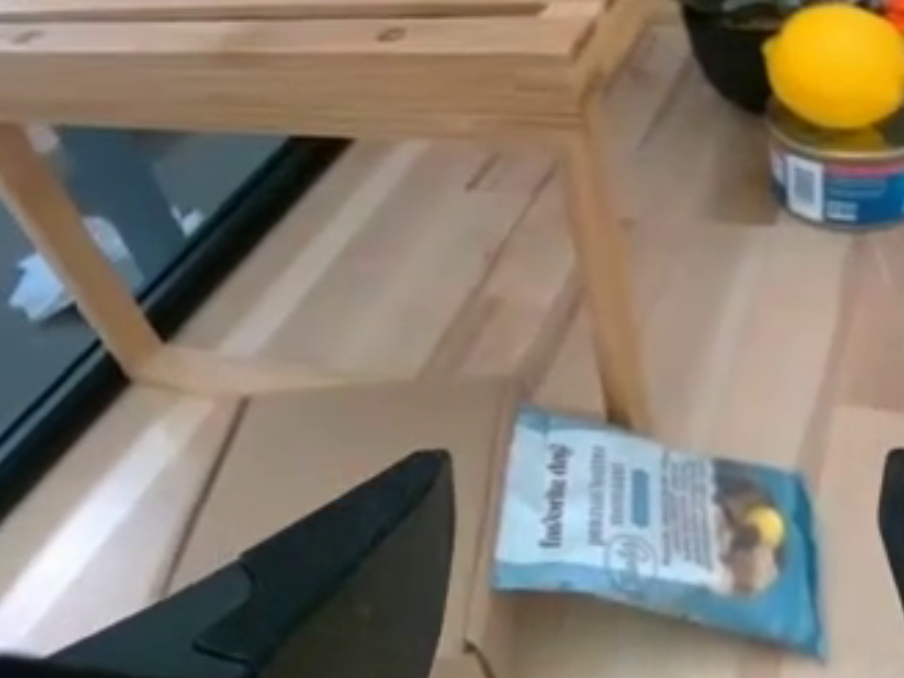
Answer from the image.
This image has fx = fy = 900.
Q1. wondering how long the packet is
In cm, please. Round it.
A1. 10

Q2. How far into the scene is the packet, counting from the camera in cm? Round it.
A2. 27

